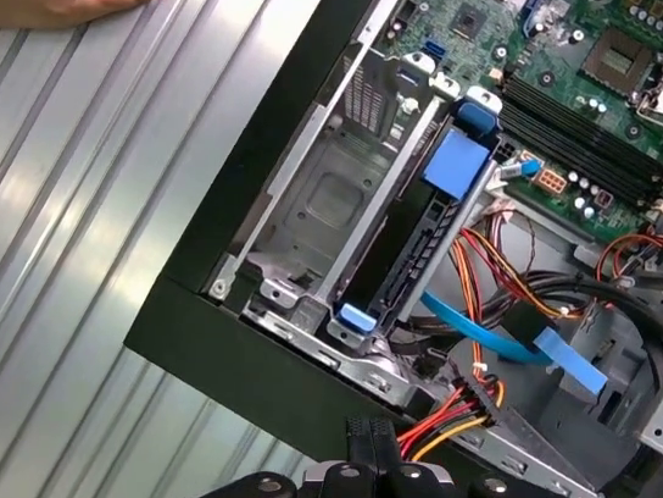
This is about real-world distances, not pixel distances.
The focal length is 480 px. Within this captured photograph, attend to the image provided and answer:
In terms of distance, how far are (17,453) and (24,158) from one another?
0.239 m

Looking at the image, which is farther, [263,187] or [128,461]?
[128,461]

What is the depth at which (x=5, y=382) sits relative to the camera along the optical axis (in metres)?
0.391

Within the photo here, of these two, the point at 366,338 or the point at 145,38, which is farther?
the point at 145,38

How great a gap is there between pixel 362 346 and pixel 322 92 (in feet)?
0.374

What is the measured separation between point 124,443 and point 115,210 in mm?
187

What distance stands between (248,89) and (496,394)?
0.955 ft

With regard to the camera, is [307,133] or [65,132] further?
[65,132]

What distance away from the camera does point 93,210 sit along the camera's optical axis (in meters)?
0.387

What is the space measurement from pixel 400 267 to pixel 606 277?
0.726 feet

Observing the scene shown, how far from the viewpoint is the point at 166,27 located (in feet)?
1.258

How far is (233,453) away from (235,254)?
0.239 meters

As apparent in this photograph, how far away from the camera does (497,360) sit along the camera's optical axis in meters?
0.372

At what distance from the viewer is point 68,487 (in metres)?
0.389

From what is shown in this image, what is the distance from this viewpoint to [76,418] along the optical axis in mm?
389

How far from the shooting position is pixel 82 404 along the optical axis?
1.277 ft

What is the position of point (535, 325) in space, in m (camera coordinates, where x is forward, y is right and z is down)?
(0.170, 0.073, 0.027)

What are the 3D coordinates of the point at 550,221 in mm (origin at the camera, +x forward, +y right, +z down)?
(362, 167, -21)

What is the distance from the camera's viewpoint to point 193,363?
207 millimetres

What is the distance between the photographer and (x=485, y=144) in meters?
0.223

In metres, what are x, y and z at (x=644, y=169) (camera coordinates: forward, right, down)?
(0.345, 0.229, -0.059)
